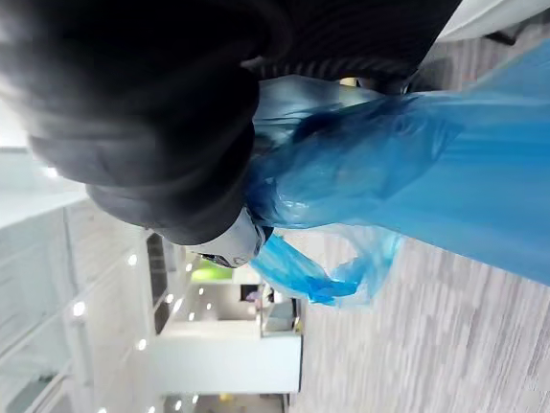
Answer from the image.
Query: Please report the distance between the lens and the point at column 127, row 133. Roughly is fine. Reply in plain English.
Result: 0.06 meters, roughly.
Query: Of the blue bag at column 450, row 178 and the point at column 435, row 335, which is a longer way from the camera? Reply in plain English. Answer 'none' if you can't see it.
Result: The point at column 435, row 335 sits farther back.
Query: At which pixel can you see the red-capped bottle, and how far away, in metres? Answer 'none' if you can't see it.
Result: none
